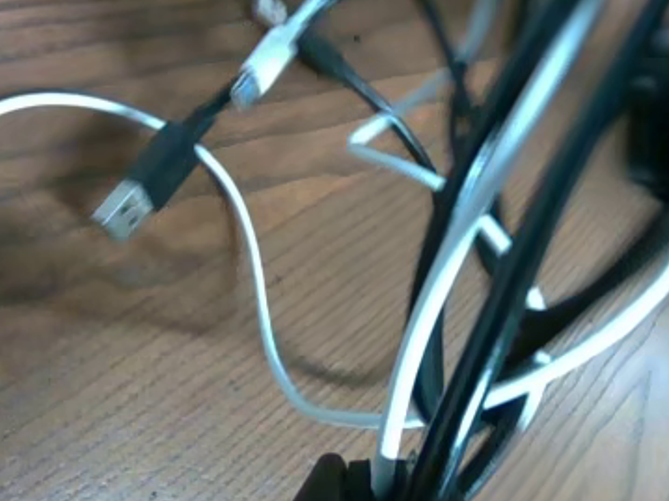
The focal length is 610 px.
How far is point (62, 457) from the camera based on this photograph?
15.6 centimetres

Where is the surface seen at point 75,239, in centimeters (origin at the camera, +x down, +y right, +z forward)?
(-0.3, -7.2, 17.4)

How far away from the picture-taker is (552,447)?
0.271 m

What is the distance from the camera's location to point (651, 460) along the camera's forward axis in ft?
1.047

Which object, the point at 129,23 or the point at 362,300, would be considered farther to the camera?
the point at 362,300

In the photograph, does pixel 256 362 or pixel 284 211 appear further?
pixel 284 211

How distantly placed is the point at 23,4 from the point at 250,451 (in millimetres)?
148

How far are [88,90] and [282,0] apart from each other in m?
0.094

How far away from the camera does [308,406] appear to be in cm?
20.0

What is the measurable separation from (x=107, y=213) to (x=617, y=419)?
27.3 centimetres

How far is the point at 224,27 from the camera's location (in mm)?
225

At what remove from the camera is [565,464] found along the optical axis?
0.273 metres

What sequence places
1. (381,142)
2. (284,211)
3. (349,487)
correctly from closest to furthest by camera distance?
(349,487)
(284,211)
(381,142)

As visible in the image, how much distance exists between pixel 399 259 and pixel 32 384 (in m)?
0.139

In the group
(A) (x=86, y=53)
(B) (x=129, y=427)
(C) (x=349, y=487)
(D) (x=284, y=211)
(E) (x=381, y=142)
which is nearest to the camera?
(C) (x=349, y=487)

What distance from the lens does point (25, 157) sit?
17.2cm

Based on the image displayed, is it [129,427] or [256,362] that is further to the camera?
[256,362]

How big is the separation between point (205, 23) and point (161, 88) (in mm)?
34

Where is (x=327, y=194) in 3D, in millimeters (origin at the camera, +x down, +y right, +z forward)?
(-21, -2, 232)

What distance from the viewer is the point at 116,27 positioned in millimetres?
200

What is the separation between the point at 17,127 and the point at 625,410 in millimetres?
308

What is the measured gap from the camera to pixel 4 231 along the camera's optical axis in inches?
6.45

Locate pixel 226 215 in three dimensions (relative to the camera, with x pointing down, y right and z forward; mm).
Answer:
(-11, -35, 204)
